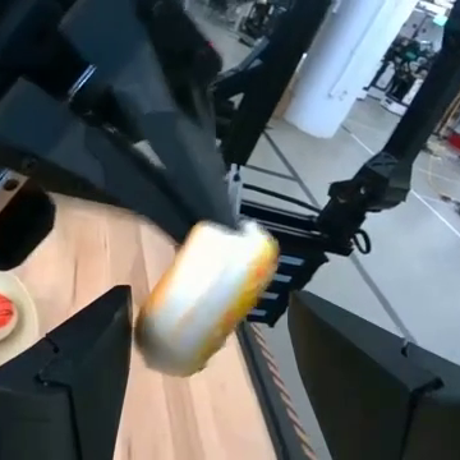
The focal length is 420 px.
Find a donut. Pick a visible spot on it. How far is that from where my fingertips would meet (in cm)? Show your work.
Where the fingertips would meet: at (216, 307), depth ~ 11.0 cm
Donut: at (207, 297), depth ~ 9.4 cm
Ahead = object depth - fingertip depth = 9.4 - 11.0 = -1.6 cm
Right of the fingertips ~ -0.4 cm
Down from the fingertips ~ -0.5 cm
Total distance = sqrt(ahead**2 + right**2 + down**2) = sqrt((-1.6)**2 + (-0.4)**2 + (-0.5)**2) = 1.7 cm
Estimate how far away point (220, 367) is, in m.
0.43
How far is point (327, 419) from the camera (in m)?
0.09
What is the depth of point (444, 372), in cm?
6.5
